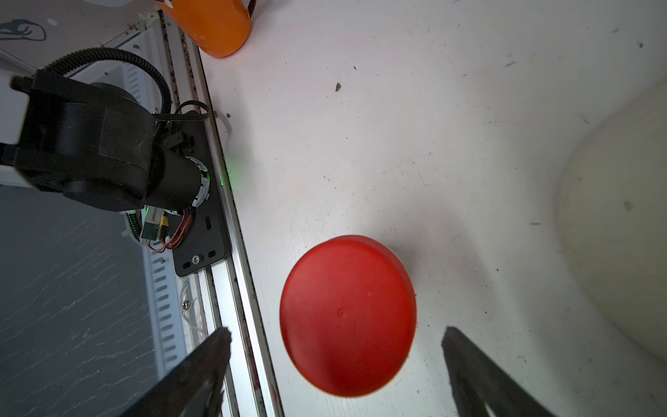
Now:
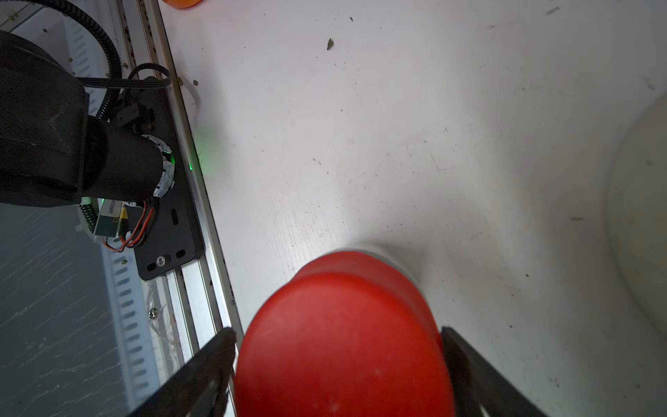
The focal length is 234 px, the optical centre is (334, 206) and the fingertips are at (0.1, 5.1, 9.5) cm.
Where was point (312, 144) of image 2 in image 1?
[322, 165]
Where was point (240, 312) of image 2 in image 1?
[260, 304]
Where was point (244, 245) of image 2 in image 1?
[265, 246]
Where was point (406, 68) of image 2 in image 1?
[398, 106]
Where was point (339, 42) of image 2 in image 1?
[345, 85]
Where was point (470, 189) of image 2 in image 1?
[450, 200]
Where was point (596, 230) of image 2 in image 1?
[550, 232]
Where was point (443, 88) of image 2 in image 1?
[427, 121]
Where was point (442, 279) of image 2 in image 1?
[429, 274]
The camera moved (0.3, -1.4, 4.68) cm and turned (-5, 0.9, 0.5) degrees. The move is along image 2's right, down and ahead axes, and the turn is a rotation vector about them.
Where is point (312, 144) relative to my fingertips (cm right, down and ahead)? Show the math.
In image 1: (322, 165)
Lens distortion: small
Corrected for the turn = (322, 165) rotated by (5, -0.9, -0.5) degrees = (318, 144)
Shift in x = 318 - 312 = 6 px, too small to triangulate
Depth by eye ≈ 22.3 cm
Right of the camera ≈ -2.1 cm
Down from the camera ≈ -5.4 cm
From the fingertips = (right, down, depth) - fingertips = (-2.1, -5.4, 22.3) - (0.1, 5.1, 9.5) = (-2.2, -10.5, 12.8) cm
Between the fingers? no
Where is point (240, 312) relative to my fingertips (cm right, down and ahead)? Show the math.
In image 1: (260, 304)
Lens distortion: small
Corrected for the turn = (260, 304) rotated by (5, -0.9, -0.5) degrees = (259, 282)
Shift in y = 282 - 312 = -30 px
Pixels from centre = 282 - 206 = 76 px
Depth = (focal length · move down - pixels from centre · move ahead) / shift = (234 · (-1.4) - 76 · 4.68) / (-30) = (-327.6 - 355.68) / (-30) = -683.28 / (-30) = 22.8 cm
Right of the camera ≈ -9.2 cm
Down from the camera ≈ 9.7 cm
From the fingertips = (right, down, depth) - fingertips = (-9.2, 9.7, 22.8) - (0.1, 5.1, 9.5) = (-9.3, 4.6, 13.3) cm
Between the fingers? no
